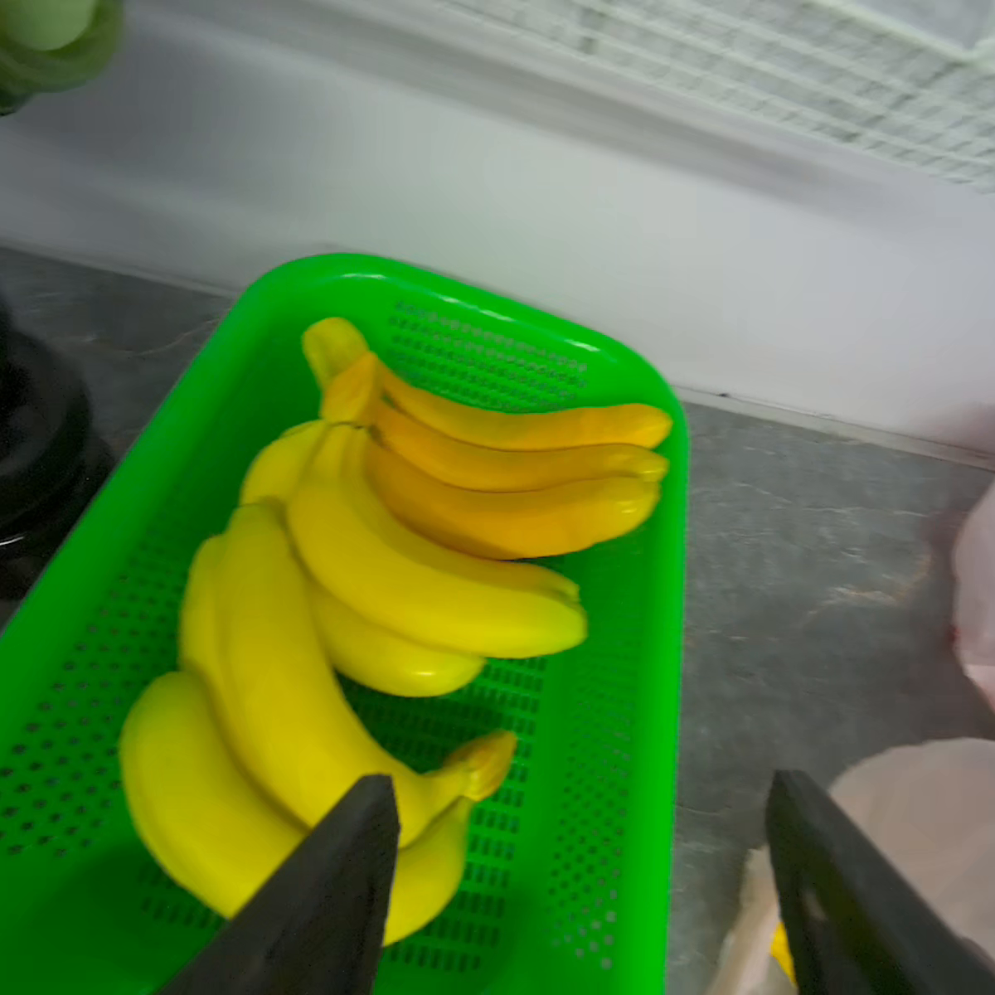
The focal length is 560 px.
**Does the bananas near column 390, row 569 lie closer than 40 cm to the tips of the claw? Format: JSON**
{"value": true}

